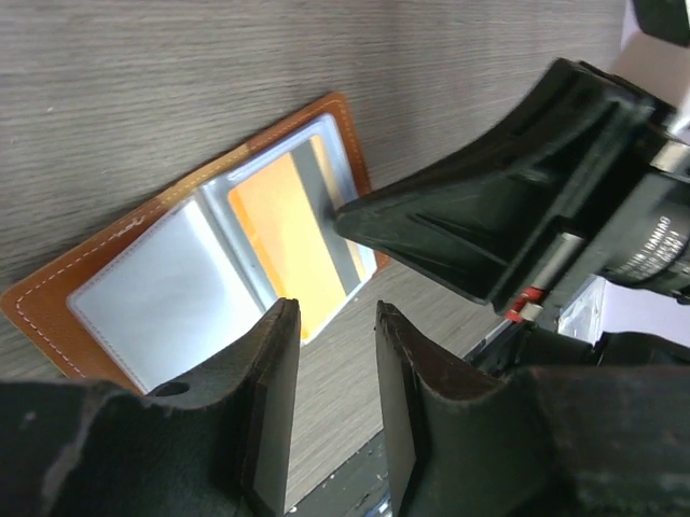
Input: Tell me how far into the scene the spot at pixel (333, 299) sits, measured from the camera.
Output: approx. 22.0 centimetres
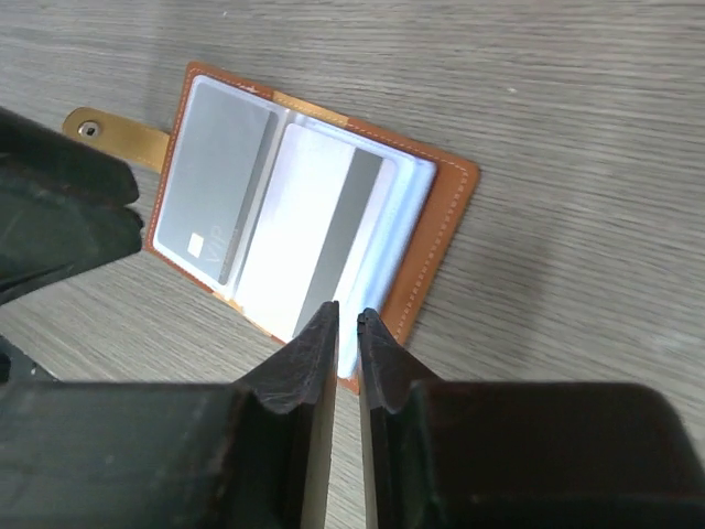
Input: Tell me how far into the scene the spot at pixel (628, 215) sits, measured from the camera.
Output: approx. 13.4 centimetres
